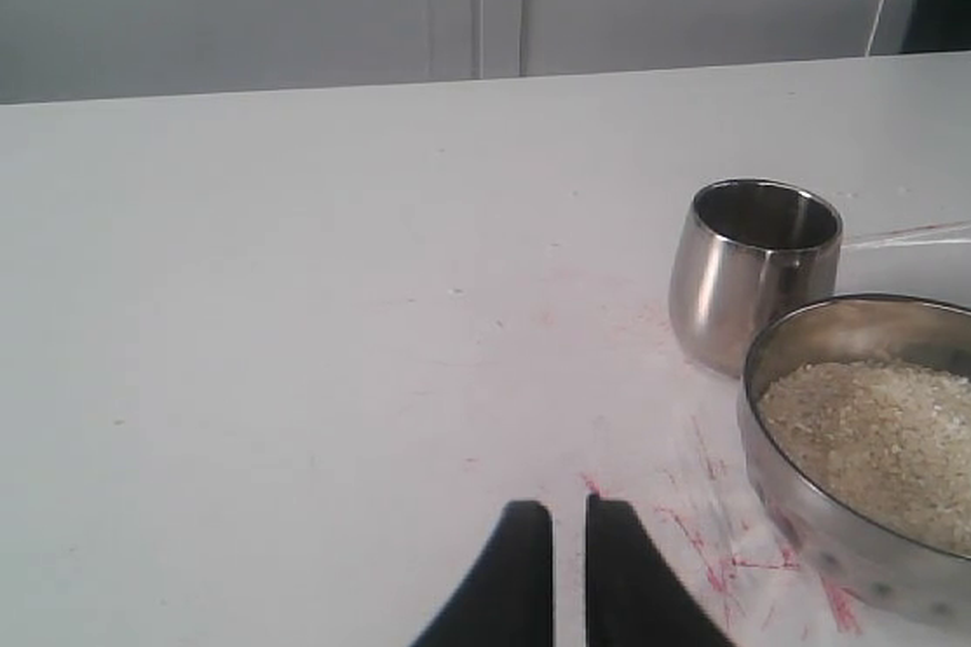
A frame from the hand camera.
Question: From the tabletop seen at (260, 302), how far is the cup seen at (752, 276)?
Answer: approx. 0.282 metres

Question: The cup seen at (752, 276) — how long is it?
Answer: approx. 0.111 metres

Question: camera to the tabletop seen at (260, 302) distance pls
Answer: approx. 0.505 metres

